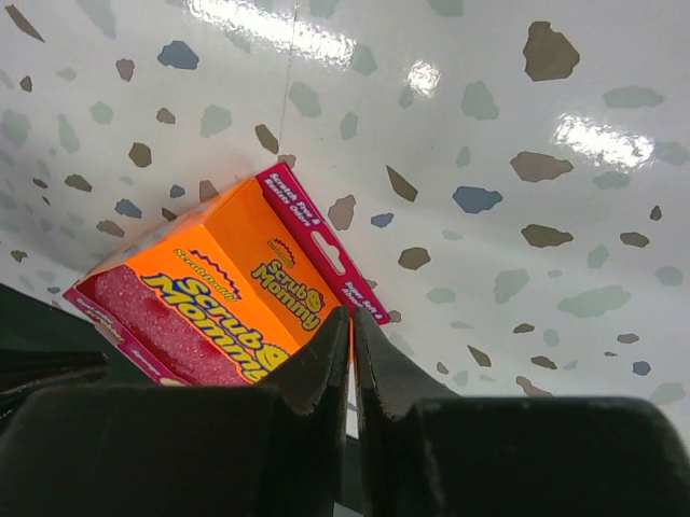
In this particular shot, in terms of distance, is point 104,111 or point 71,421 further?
point 104,111

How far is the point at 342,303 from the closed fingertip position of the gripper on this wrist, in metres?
0.079

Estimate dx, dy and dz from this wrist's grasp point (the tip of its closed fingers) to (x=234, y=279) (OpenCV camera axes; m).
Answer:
(-0.049, -0.012, 0.030)

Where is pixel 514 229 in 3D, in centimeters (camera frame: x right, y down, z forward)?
(6.6, -1.4, 17.4)

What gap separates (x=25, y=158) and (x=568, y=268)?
0.292m

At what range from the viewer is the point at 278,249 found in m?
0.198

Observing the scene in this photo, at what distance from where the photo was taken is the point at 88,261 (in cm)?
28.3

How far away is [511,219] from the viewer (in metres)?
0.171

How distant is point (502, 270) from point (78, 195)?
238 millimetres

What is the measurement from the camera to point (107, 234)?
259 millimetres

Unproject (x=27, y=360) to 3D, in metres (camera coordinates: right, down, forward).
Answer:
(-0.172, 0.050, 0.221)

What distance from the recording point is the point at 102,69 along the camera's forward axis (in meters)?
0.187

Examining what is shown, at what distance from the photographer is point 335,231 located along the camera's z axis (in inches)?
7.99

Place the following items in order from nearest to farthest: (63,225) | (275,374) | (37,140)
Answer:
(275,374) < (37,140) < (63,225)

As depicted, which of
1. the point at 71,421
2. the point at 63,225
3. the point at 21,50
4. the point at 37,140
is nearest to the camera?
the point at 71,421

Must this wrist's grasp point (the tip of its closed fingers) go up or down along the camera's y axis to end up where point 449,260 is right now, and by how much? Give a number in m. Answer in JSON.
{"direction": "up", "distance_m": 0.020}

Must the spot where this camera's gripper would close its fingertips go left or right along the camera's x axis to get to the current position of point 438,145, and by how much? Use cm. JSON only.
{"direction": "right", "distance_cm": 3.4}

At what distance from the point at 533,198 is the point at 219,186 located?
14.3 centimetres

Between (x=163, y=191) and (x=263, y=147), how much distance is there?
7.1 centimetres

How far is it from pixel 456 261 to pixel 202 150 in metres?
0.129

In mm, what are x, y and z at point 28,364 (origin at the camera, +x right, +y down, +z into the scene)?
(-171, 52, 220)

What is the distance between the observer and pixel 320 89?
16.3 centimetres

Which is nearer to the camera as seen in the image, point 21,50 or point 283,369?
point 283,369

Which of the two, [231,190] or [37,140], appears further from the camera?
[37,140]

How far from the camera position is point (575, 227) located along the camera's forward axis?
0.543 feet

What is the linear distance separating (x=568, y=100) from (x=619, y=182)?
0.118ft

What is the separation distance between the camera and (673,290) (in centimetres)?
16.9
